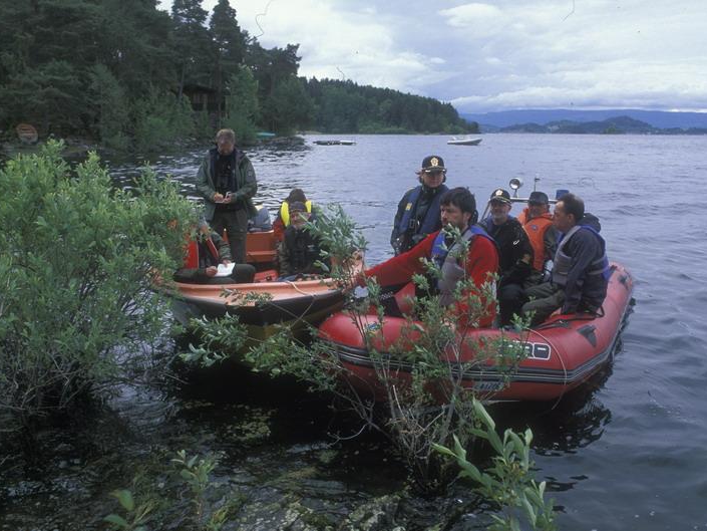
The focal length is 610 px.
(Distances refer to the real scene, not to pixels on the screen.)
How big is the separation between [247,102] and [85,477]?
199ft

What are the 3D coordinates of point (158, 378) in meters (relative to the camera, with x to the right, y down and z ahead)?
(-1.98, 1.15, 6.22)

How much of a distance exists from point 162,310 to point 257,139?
212ft

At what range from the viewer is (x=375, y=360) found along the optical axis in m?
4.74

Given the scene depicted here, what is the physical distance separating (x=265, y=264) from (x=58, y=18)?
142ft

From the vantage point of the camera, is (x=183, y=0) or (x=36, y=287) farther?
(x=183, y=0)

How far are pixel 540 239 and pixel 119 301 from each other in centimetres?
543

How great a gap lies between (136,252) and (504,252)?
4.00 meters

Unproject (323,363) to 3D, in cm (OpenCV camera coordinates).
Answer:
(-23, 76, 472)

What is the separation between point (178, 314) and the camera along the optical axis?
6815 mm

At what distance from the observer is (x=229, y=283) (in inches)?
269

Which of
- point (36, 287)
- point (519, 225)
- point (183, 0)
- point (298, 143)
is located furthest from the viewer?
point (298, 143)

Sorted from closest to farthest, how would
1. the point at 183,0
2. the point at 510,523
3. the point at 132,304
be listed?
the point at 510,523 < the point at 132,304 < the point at 183,0

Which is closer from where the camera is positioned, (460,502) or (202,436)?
(460,502)

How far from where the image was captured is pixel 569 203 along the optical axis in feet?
19.9

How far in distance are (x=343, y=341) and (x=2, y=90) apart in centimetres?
4271

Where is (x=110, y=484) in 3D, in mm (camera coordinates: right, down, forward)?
(-1672, 1506, 4219)

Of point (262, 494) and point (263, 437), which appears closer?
point (262, 494)

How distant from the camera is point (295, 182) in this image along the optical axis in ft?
98.5

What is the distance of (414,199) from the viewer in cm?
686

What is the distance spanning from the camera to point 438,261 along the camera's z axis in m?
5.10

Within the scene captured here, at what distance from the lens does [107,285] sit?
4348mm

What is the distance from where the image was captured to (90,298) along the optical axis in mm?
4463
